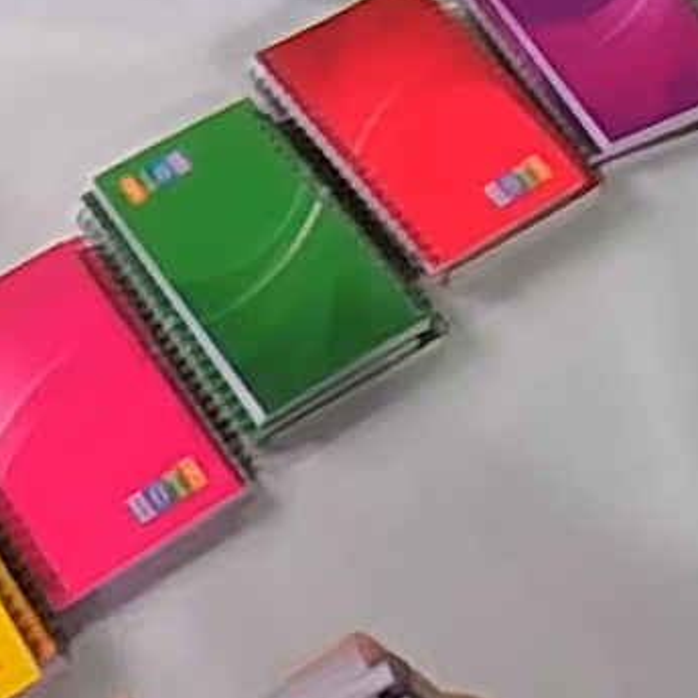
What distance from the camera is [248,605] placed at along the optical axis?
0.537 m

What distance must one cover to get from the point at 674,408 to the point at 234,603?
0.625 feet

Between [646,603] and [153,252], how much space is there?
233 mm

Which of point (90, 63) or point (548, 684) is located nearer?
point (548, 684)

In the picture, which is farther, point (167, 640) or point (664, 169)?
point (664, 169)

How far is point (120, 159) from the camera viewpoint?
0.611 m

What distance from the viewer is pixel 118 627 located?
20.63 inches

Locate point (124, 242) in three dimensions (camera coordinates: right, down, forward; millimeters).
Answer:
(-91, -43, 587)

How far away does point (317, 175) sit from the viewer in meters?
0.604

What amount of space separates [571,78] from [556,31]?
2.4 centimetres

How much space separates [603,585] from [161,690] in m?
0.168

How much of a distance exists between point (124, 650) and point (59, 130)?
23.0 centimetres

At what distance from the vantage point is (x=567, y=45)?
2.093 ft

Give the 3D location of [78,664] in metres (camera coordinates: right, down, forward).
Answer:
(-0.096, 0.111, 0.517)

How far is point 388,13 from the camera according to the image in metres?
0.636

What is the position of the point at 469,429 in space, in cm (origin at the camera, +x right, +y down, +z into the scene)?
(4.7, 3.1, 57.1)

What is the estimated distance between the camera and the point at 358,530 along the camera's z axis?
55.5 cm

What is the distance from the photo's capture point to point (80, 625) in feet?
1.713

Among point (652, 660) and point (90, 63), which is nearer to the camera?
point (652, 660)

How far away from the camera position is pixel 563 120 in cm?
62.9

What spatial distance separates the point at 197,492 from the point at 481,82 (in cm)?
21.9
